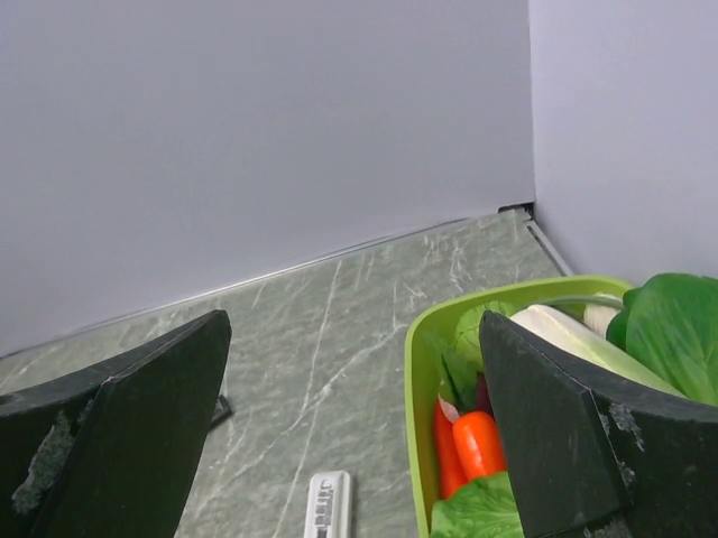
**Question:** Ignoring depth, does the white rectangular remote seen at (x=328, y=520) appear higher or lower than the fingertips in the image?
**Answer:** Lower.

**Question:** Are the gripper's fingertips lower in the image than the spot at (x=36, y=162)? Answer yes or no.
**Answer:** Yes.

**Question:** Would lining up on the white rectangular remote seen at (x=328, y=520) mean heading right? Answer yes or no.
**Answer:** No.

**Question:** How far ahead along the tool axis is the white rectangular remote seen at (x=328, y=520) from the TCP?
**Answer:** 0.8 cm.

